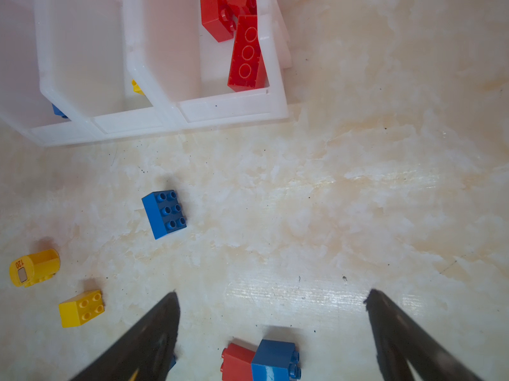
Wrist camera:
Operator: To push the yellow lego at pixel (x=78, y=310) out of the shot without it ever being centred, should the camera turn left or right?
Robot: right
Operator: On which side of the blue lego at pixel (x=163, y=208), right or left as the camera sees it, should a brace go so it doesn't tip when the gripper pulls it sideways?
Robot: right
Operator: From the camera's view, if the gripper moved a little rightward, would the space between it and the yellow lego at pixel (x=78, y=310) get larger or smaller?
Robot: larger
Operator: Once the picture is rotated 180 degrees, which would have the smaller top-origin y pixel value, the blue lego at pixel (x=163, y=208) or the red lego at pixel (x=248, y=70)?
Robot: the blue lego
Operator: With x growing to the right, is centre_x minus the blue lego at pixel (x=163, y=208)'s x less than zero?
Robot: no
